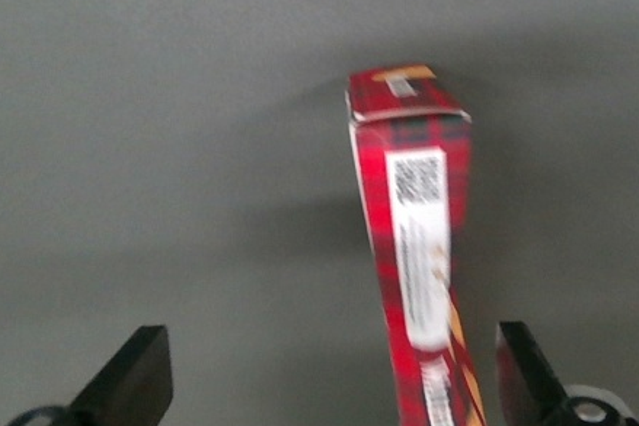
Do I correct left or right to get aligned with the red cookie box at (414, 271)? Right.
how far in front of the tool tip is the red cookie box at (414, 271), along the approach 41 millimeters.
